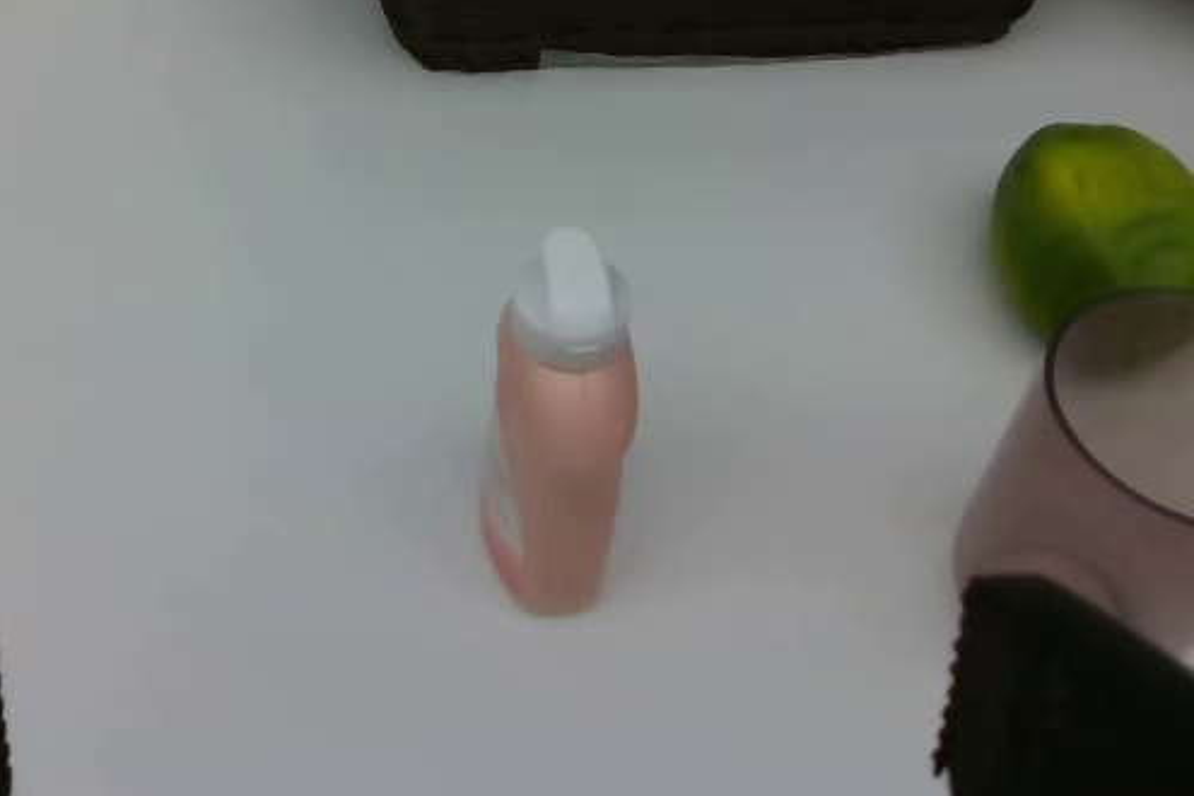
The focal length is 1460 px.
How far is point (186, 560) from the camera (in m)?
0.41
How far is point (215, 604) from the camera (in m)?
0.40
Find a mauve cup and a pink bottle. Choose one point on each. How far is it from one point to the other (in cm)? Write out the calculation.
Mauve cup: at (1084, 500), depth ≈ 33.4 cm
Pink bottle: at (563, 423), depth ≈ 34.0 cm
Gap in the image plane ≈ 11.8 cm
Depth gap = 34.0 - 33.4 = 0.6 cm
Total distance = √(gap in the image plane² + depth gap²) = √(11.8² + 0.6²) = 11.8 cm
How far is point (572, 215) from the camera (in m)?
0.50
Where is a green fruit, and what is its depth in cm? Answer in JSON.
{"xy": [1093, 203], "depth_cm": 43.7}
